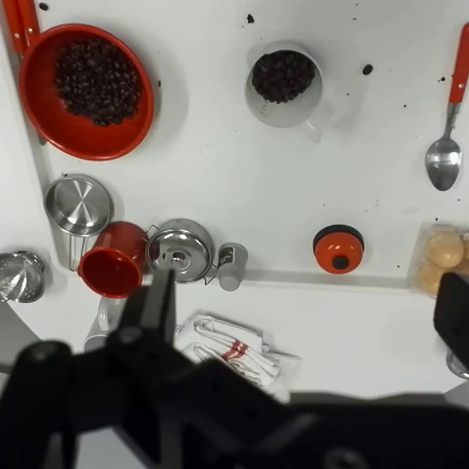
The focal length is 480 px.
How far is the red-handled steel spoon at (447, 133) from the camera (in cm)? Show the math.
Real size ≈ 18.7 cm
Opposite edges: (439, 189), (462, 31)
Size in the image = √((462 − 439)² + (189 − 31)²) = 160 px
Depth = focal length × real size / size in the image = 480 × 18.7 / 160 = 56.1 cm
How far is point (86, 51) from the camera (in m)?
0.597
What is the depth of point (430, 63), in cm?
54.5
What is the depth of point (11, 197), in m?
0.752
